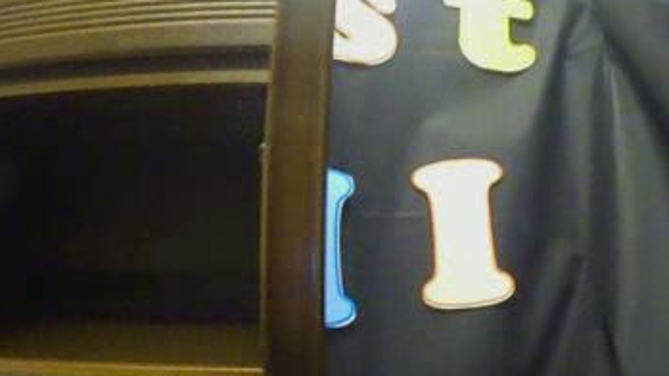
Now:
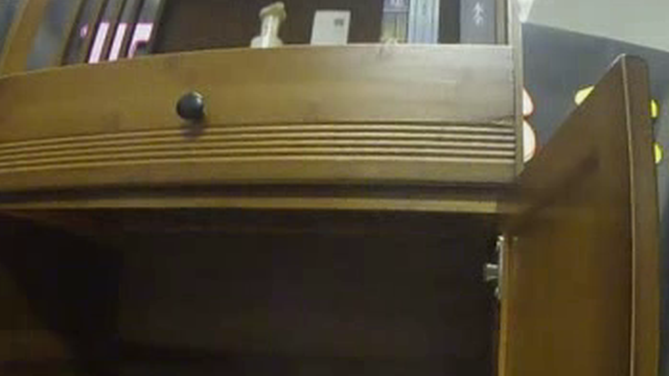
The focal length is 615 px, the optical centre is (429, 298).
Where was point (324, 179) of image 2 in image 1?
[72, 55]
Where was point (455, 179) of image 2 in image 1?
[219, 43]
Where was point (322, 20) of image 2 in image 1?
out of view
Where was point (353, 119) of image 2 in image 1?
out of view
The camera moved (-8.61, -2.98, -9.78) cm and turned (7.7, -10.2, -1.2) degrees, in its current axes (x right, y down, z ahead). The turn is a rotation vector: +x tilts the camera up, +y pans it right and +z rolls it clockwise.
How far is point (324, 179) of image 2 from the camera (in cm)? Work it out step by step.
Same point in image 1: (72, 55)
Lens distortion: too large to triangulate
Depth by eye ≈ 49.1 cm
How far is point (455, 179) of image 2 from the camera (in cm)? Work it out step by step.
Same point in image 1: (219, 43)
Lens distortion: too large to triangulate
Depth by eye ≈ 48.8 cm
